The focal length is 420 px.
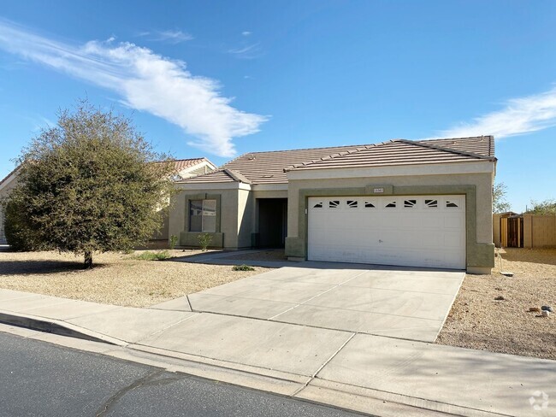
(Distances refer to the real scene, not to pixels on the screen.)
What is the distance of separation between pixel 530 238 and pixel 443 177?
13.4 m

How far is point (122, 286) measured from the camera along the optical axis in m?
10.8

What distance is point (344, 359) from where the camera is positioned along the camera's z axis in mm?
5605

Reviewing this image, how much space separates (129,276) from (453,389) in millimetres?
9975

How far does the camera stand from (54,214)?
11.9m

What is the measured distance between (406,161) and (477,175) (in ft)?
7.33

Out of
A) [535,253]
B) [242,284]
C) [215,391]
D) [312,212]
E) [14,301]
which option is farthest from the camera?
[535,253]

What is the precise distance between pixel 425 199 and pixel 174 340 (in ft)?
32.7

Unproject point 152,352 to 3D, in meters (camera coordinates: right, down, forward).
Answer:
(-1.82, 2.09, 6.09)

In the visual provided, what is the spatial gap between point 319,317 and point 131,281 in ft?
20.3

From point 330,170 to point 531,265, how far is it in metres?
8.41

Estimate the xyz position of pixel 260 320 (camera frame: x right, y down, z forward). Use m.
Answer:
(-0.31, 1.97, 7.36)

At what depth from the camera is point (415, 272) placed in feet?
41.6

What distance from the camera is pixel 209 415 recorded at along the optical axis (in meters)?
4.12

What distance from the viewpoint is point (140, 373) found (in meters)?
5.22

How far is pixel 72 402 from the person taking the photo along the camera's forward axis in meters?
4.37

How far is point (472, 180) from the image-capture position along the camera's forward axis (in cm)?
1298

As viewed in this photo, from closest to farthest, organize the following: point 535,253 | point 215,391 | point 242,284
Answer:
point 215,391 → point 242,284 → point 535,253

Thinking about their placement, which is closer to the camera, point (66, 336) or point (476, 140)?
point (66, 336)

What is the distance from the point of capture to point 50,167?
12383mm

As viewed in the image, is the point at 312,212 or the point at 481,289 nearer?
the point at 481,289

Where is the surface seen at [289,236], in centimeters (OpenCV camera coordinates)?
(44, 105, 1584)

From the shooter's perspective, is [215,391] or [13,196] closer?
[215,391]
